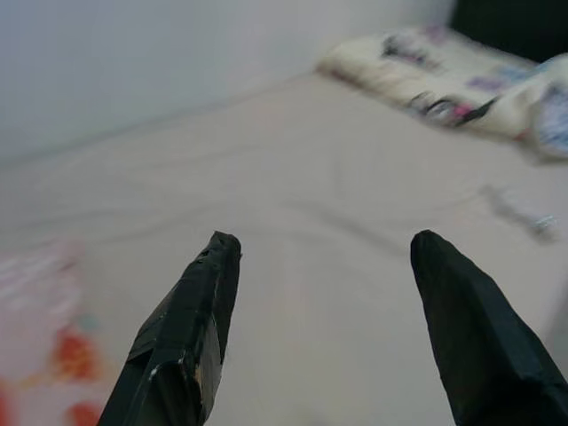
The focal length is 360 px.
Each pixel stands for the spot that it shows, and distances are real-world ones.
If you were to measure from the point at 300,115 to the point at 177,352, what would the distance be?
35.96 inches

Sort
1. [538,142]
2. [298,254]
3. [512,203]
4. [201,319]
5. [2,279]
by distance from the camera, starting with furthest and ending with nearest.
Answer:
[538,142]
[512,203]
[298,254]
[2,279]
[201,319]

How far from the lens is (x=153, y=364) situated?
6.0 centimetres

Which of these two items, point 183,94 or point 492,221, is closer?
point 492,221

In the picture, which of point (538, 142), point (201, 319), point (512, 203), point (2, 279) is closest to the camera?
point (201, 319)

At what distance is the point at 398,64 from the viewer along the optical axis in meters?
1.095

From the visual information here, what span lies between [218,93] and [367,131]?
39.8cm

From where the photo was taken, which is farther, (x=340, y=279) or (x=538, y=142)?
(x=538, y=142)

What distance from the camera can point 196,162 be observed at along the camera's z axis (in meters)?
0.778

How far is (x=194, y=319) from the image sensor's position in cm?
6.8

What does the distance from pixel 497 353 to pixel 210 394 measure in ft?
0.182

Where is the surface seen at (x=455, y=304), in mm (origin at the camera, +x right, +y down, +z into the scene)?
(37, 21, 78)

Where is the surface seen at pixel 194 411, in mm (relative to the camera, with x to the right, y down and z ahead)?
(-17, 38, 67)

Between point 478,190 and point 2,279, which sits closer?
point 2,279

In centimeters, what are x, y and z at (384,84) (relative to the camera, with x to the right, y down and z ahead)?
(28.2, -36.3, 102.9)

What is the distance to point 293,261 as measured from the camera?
572mm

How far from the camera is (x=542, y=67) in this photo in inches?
41.73

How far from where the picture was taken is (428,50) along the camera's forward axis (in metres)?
1.240

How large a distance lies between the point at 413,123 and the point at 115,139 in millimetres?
737

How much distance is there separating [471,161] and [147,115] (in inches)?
30.43

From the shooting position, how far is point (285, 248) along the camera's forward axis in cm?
58.9

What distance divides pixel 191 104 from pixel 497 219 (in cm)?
73.8

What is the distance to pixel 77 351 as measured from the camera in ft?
1.245
